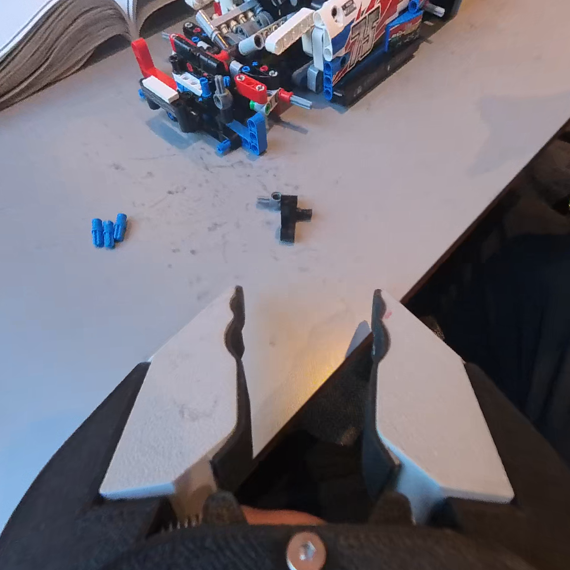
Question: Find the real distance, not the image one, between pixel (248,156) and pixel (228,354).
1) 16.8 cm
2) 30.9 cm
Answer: 1

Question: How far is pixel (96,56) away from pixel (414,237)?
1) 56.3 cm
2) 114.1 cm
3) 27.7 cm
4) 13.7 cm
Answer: 3

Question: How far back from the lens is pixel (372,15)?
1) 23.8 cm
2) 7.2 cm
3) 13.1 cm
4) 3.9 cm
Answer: 1

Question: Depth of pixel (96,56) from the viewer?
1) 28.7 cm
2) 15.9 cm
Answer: 1

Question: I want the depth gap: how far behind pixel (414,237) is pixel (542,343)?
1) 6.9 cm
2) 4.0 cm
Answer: 2

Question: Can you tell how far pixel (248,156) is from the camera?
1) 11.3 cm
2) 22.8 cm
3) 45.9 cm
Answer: 2

